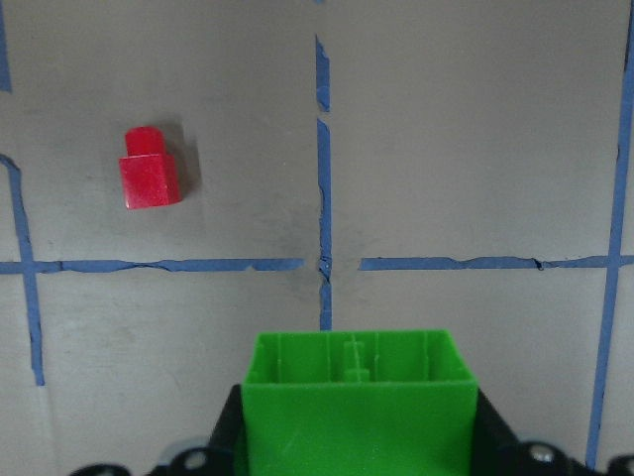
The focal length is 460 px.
Question: If this photo were mirrored horizontally, would the green block near (340, 404) appear to the left or right of the red block near (149, 171)?
[A] right [B] left
Answer: B

Question: To pan the camera from the green block near (340, 404) toward the red block near (149, 171), which way should it not turn, left or right?
[A] left [B] right
Answer: B

Question: In pixel coordinates where y counts downward from the top row, which of the green block near (340, 404) or the red block near (149, 171) has the larger y value?
[A] the green block [B] the red block
Answer: A

Question: In a coordinate system for this image where y increases upward, would the red block near (149, 171) get a lower y value than the green block near (340, 404)?
[A] no [B] yes
Answer: A

